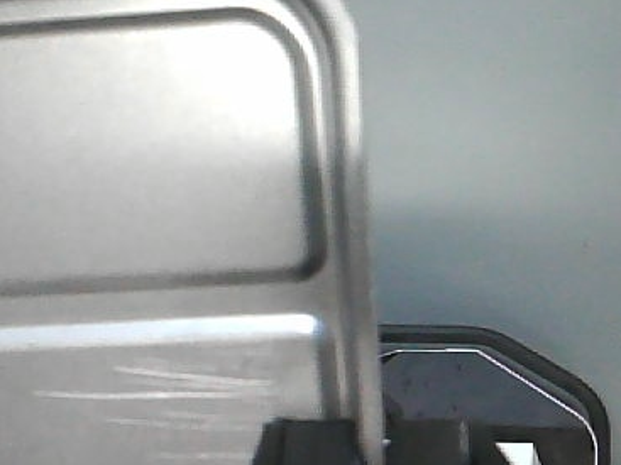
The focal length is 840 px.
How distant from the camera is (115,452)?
0.415ft

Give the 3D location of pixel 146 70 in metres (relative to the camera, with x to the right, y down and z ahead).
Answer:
(-0.021, -0.021, 0.111)

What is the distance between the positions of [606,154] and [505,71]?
0.491 feet

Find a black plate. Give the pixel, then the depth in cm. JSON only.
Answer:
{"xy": [500, 384], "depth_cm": 80.6}

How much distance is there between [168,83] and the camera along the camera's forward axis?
0.363ft

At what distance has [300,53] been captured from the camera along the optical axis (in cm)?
11.6

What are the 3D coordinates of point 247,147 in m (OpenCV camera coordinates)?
(-0.008, -0.011, 0.111)

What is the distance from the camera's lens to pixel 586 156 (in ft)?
3.02

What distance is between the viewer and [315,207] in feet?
0.38

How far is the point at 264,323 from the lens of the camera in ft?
0.39

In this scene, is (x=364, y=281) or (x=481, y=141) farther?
(x=481, y=141)

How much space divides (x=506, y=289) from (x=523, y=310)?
0.03m

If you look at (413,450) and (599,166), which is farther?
(599,166)

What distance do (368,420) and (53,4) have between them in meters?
0.07

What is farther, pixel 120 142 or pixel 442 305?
pixel 442 305

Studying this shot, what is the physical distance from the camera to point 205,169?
0.370 feet

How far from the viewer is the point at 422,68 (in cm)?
96.0

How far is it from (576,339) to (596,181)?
18.3 cm
